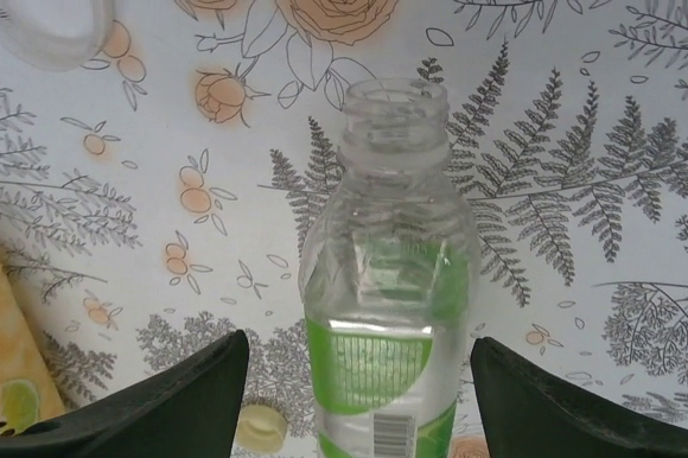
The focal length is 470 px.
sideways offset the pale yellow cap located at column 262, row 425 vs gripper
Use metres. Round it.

Around 0.06 m to the left.

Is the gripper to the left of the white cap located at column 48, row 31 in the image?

No

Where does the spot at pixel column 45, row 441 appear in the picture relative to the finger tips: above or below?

The spot at pixel column 45, row 441 appears below the finger tips in the picture.

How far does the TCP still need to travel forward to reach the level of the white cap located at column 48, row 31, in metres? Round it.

It's 0.09 m.

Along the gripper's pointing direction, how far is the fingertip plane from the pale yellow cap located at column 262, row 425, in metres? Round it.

That'd be 0.03 m.

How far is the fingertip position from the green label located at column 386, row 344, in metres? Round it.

0.01 m.

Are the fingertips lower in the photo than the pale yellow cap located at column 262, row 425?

No.

